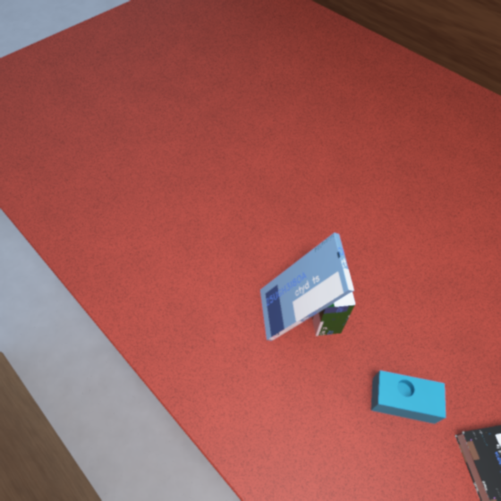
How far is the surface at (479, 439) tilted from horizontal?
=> ~0 degrees
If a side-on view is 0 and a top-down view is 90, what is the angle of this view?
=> ~58 degrees
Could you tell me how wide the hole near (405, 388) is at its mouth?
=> ~2 cm
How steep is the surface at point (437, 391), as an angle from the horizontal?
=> ~0 degrees
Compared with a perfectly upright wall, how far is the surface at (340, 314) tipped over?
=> ~0 degrees
